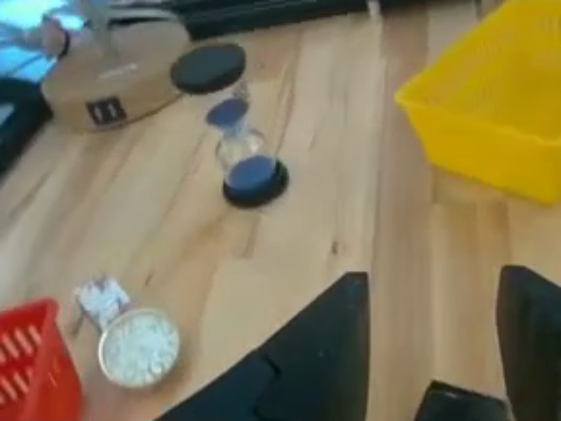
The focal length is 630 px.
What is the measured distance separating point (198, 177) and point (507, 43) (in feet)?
0.80

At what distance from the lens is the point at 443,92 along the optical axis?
392mm

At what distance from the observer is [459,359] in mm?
294

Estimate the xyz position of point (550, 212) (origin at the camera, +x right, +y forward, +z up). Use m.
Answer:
(0.154, 0.341, -0.001)

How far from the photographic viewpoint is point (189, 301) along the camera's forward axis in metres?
0.38

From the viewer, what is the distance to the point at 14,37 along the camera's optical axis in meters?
0.61

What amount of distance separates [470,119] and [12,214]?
35.6cm

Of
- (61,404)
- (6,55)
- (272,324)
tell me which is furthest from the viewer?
(6,55)

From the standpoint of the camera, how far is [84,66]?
0.60m

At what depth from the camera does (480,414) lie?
256 mm

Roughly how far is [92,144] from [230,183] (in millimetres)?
179

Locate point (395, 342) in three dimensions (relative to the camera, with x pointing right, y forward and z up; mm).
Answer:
(58, 313, -66)

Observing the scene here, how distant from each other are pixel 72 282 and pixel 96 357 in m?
0.07

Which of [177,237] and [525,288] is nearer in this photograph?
[525,288]

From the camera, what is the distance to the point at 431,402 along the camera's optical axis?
0.876 ft

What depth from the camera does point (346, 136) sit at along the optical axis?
45.8 centimetres

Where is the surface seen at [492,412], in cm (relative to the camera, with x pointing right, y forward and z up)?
(8.8, 25.5, -8.5)

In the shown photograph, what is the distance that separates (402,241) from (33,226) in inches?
11.01

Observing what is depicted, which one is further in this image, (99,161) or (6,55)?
(6,55)

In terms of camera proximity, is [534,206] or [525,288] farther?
[534,206]

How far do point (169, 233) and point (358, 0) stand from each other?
314 mm

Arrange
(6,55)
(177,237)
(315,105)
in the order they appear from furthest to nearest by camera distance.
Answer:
(6,55) → (315,105) → (177,237)

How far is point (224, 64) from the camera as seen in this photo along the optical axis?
1.239ft
